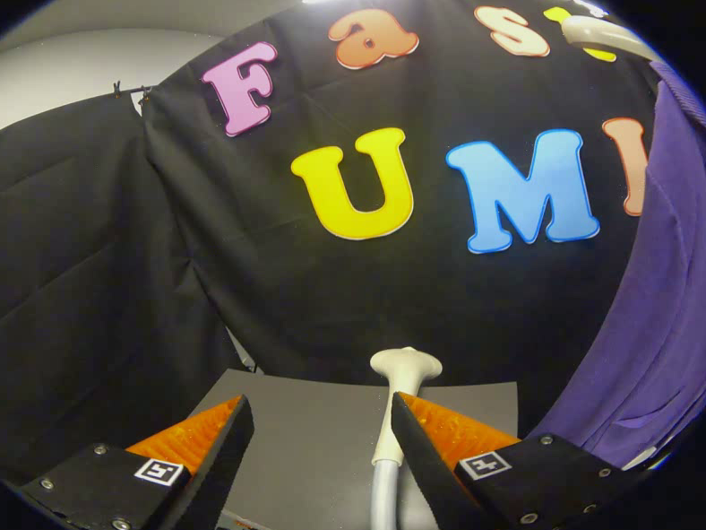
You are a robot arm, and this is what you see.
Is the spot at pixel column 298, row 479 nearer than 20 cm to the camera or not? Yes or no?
no

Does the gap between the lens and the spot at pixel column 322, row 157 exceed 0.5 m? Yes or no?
yes

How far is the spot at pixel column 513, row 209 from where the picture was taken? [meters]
Close to 0.64 m.

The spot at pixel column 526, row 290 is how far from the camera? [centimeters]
Looks like 69 cm.

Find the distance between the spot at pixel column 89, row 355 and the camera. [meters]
Around 0.55 m.

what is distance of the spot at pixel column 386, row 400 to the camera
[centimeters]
Roughly 38 cm.

